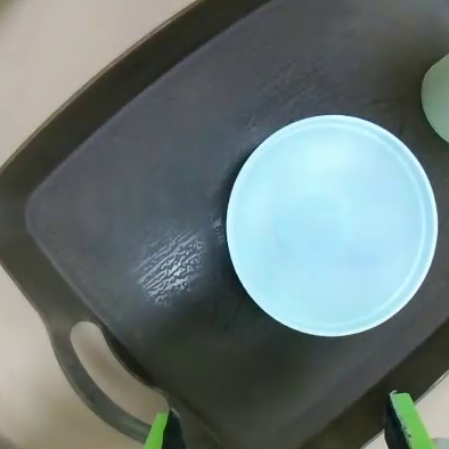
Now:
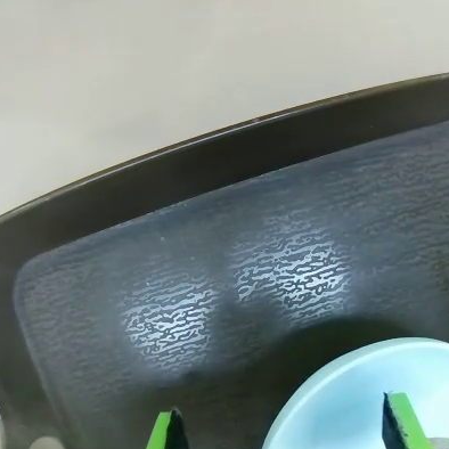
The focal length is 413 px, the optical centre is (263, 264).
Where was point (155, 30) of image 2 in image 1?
[65, 11]
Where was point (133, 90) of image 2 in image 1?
[64, 54]
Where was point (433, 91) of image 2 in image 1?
out of view
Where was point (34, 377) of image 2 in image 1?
[59, 275]
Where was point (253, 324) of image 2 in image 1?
[199, 174]
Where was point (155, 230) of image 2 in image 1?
[110, 136]
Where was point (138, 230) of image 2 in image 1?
[99, 141]
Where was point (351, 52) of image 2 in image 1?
out of view
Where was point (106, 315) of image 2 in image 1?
[96, 206]
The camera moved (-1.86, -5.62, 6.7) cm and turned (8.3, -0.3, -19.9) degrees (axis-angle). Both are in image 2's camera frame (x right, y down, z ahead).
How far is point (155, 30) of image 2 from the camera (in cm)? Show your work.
Same point in image 1: (65, 11)
Lens distortion: too large to triangulate
Depth by eye ≈ 17.4 cm
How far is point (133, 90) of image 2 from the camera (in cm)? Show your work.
Same point in image 1: (64, 54)
Lens distortion: too large to triangulate
Depth by eye ≈ 17.4 cm
